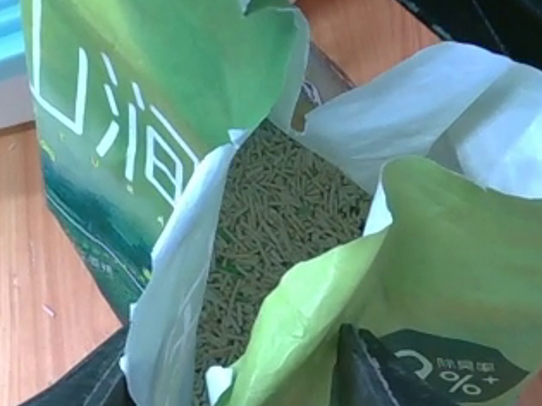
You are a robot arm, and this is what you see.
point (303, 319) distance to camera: 5.0 inches
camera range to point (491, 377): 6.2 inches
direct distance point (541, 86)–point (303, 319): 2.8 inches
